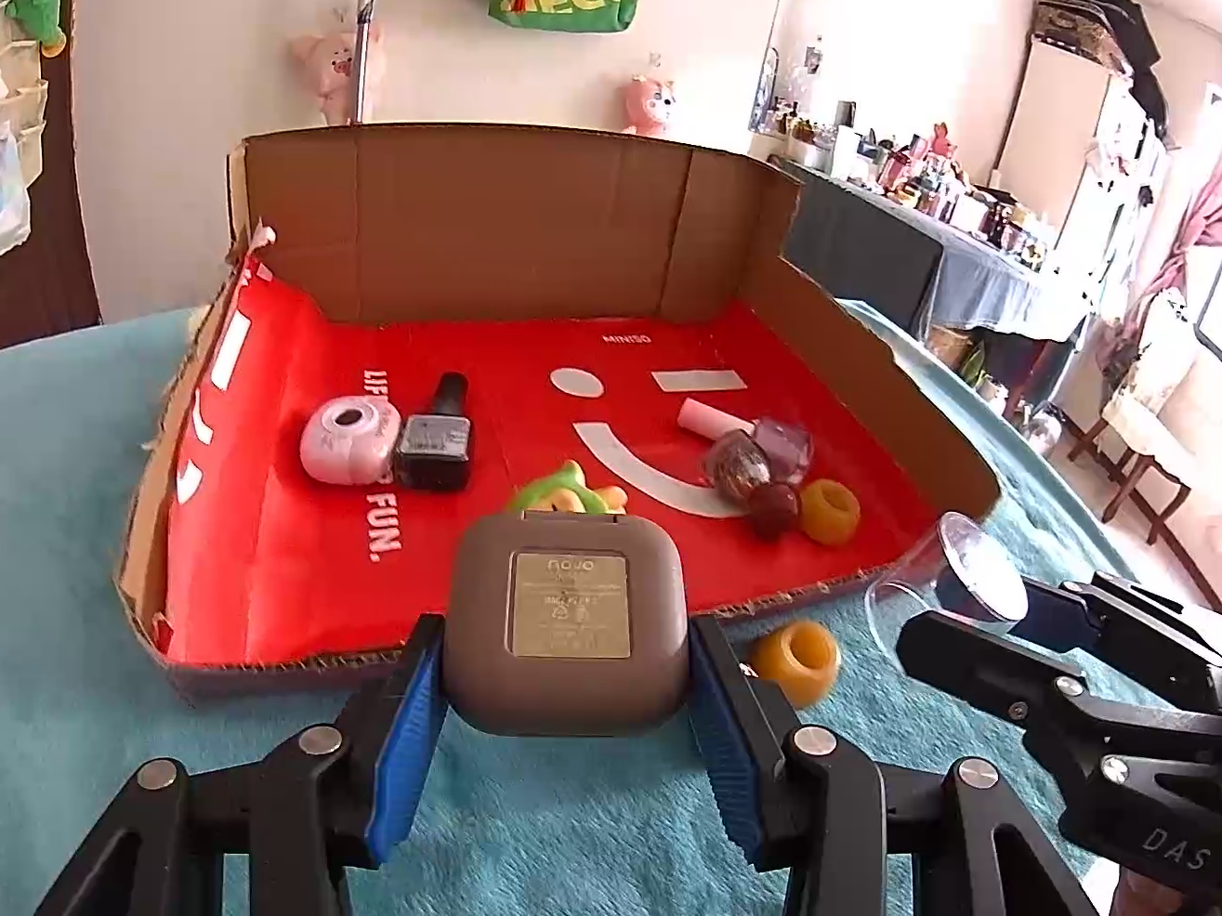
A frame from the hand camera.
If I add a logo on one half, which half makes it overlap the pink round case at pixel (347, 442), right or left?
Answer:
left
Hooking the pink round case at pixel (347, 442) and towing it leftward across the picture would take it which way, away from the centre or toward the centre?
Answer:
away from the centre
